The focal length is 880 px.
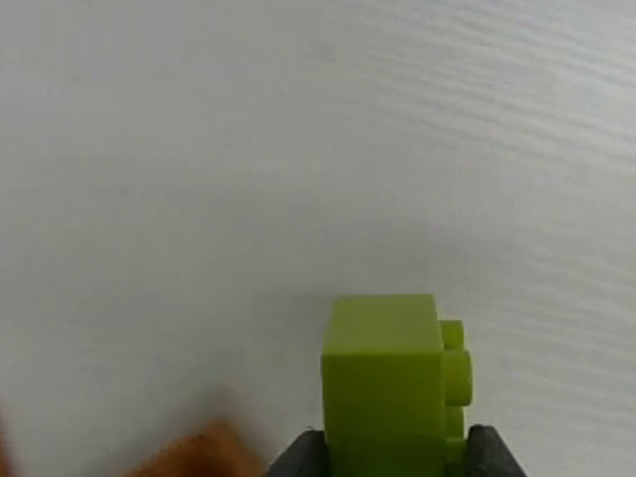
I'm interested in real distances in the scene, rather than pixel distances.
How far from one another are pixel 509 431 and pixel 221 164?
9.7 cm

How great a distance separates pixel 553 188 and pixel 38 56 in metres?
0.13

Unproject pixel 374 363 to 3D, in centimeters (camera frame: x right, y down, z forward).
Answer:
(0.9, 1.9, 13.4)

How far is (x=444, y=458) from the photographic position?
0.13m

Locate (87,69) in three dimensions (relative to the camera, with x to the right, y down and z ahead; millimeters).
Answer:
(-54, -40, 223)

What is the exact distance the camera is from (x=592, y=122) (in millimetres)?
206

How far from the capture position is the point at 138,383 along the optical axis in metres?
0.23

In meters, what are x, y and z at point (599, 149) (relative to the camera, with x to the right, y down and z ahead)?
(0.068, -0.022, 0.207)

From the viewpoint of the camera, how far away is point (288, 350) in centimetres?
22.1

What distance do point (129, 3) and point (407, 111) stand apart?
70 millimetres

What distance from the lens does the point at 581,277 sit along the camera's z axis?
209 millimetres

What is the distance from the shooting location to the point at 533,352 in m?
0.21

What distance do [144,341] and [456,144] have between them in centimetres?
9.2

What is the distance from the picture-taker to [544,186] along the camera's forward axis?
20.9 centimetres

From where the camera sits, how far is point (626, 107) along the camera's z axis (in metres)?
0.20

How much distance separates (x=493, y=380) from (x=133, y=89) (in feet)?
0.37

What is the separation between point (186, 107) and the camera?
8.67 inches
